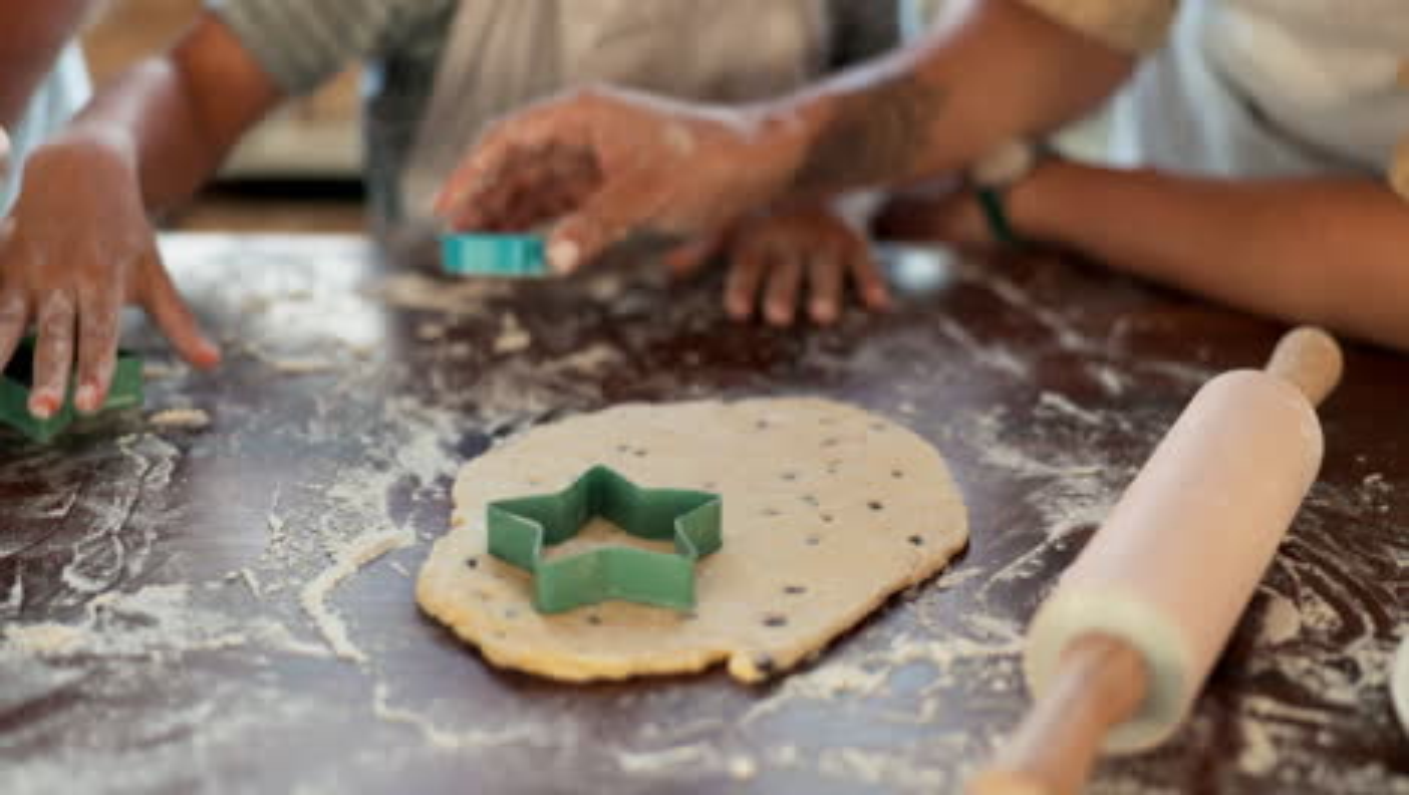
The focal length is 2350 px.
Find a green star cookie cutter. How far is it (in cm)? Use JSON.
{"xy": [609, 561], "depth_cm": 80.7}
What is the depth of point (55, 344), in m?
0.945
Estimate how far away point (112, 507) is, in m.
0.887
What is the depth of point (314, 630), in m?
0.802
